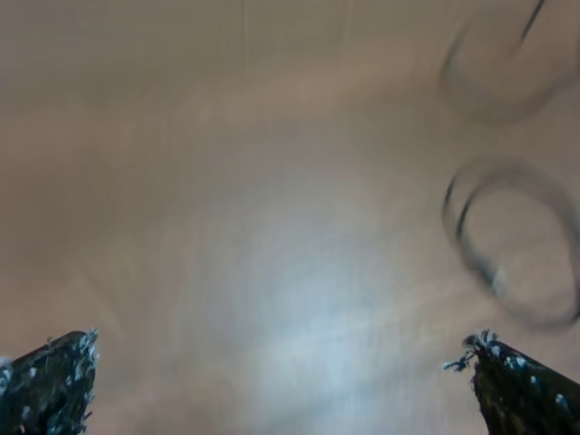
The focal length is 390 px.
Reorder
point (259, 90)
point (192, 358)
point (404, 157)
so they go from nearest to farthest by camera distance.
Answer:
1. point (192, 358)
2. point (404, 157)
3. point (259, 90)

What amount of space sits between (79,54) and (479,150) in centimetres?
55.2

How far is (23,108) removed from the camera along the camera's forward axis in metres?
0.508

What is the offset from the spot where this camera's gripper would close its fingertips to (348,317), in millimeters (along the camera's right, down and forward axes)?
(69, 82, 362)

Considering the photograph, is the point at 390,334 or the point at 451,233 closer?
the point at 390,334

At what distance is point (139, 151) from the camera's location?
0.550 metres

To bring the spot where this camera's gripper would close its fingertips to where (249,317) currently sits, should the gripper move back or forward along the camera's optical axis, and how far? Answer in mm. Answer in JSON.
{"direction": "forward", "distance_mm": 357}

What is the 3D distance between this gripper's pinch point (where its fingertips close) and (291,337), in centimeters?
36.3

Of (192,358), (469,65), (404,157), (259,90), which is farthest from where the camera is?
(469,65)

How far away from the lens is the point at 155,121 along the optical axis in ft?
1.889

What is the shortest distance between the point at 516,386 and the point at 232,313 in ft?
1.308

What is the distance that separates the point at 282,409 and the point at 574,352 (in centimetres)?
34.3

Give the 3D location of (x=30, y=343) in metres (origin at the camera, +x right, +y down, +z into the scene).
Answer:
(-0.286, 0.140, 0.430)

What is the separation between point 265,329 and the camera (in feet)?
1.466

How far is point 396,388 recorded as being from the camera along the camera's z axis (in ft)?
1.392

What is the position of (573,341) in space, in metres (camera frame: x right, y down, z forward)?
(0.332, 0.145, 0.454)

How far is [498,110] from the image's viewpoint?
611mm

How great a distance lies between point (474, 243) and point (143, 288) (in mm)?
418

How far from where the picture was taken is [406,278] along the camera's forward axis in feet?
1.579

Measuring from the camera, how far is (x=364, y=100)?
24.00 inches

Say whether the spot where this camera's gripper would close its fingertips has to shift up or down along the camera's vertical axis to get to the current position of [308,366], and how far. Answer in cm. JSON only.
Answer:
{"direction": "down", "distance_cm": 13.0}

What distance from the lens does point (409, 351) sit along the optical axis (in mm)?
442

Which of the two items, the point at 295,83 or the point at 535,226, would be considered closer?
the point at 535,226

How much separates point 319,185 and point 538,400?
0.470 m

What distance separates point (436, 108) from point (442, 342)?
14.04 inches

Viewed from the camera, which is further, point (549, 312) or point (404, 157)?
point (404, 157)

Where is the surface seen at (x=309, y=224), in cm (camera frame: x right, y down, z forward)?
(2.6, 0.9, 50.9)
